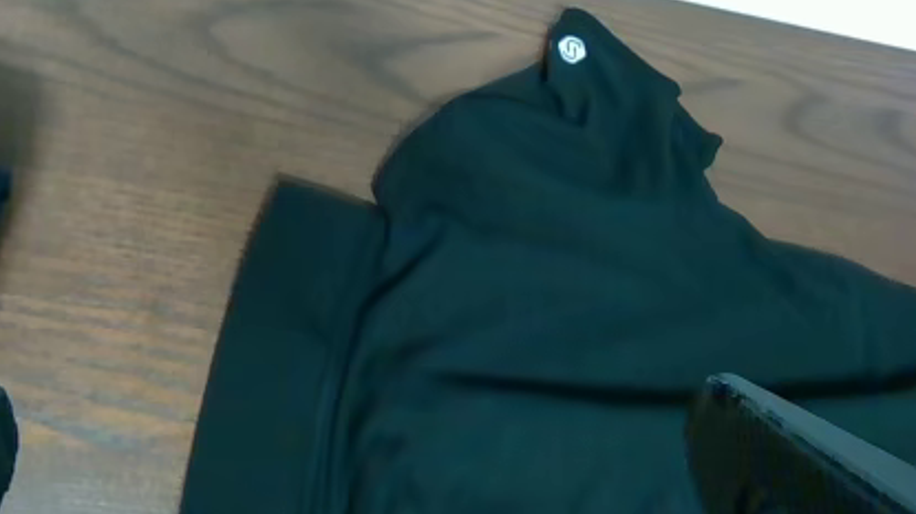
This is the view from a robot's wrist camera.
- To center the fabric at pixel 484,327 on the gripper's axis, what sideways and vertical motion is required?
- 3.0 inches to the right and 8.0 inches down
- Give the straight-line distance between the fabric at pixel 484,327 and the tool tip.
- 13.6 inches
